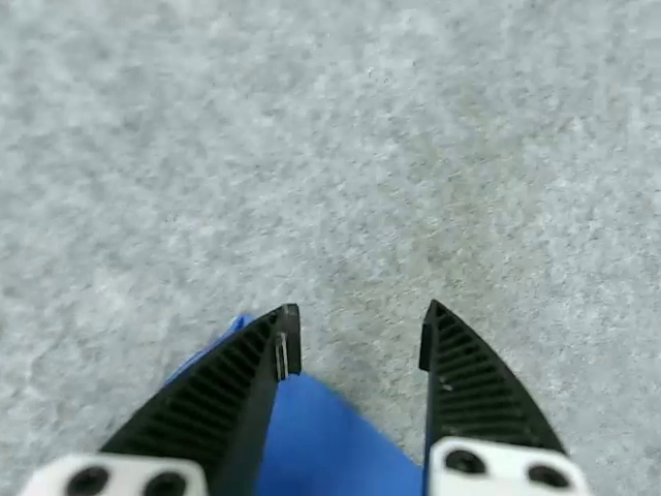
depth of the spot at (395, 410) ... 0.187 m
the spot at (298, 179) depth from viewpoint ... 0.159 m
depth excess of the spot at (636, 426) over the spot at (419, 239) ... 0.056 m
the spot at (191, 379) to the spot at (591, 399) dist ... 0.201 m
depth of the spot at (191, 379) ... 0.098 m
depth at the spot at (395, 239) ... 0.173 m
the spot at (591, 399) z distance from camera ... 0.220 m
